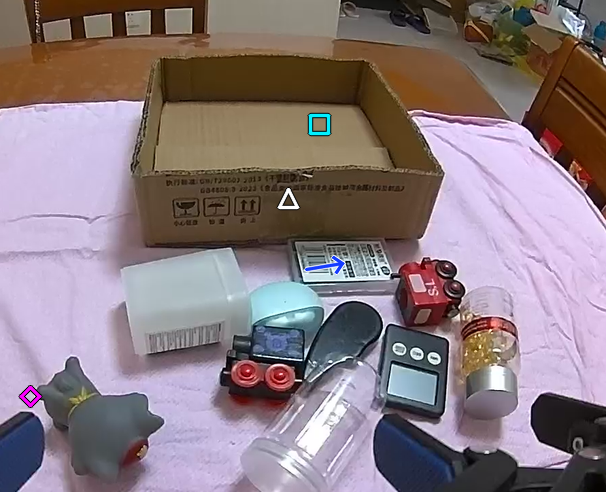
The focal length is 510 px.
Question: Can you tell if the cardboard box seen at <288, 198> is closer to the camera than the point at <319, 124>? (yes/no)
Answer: yes

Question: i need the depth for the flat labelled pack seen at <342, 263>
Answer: 16.2 inches

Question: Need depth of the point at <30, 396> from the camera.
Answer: 11.5 inches

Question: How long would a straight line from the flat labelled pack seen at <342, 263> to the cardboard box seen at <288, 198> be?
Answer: 2.7 inches

